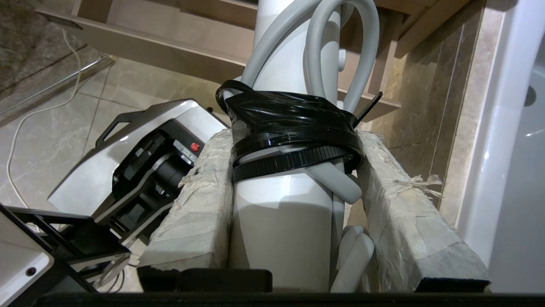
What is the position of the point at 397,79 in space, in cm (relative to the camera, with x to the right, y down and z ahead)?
(46.4, -28.7, 100.6)

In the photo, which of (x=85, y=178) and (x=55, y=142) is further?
(x=55, y=142)

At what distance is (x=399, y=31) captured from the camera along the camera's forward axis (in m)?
0.803

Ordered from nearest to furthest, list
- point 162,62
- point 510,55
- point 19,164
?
point 510,55
point 162,62
point 19,164

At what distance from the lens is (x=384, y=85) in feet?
2.592

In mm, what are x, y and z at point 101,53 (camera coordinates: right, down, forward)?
(-727, -432, 1139)

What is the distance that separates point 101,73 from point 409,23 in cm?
121.5

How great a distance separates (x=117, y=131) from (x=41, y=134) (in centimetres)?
48.5

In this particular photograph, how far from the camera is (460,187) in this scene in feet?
1.864

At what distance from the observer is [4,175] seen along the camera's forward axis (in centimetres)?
111.6

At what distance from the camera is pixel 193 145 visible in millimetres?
918

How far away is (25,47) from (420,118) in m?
1.572

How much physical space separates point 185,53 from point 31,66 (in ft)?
2.906

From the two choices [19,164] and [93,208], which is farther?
[19,164]

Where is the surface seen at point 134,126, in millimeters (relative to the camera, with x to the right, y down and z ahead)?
(-477, -100, 933)

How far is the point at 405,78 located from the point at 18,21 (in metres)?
1.604

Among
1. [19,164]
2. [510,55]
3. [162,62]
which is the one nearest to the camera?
[510,55]

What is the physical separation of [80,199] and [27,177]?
43.6 cm

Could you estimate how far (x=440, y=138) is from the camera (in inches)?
25.02

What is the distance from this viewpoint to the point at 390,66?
0.795 metres

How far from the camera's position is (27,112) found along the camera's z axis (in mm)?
1147

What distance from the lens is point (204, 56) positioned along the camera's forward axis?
2.452 feet

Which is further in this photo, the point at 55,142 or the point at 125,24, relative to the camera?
the point at 55,142
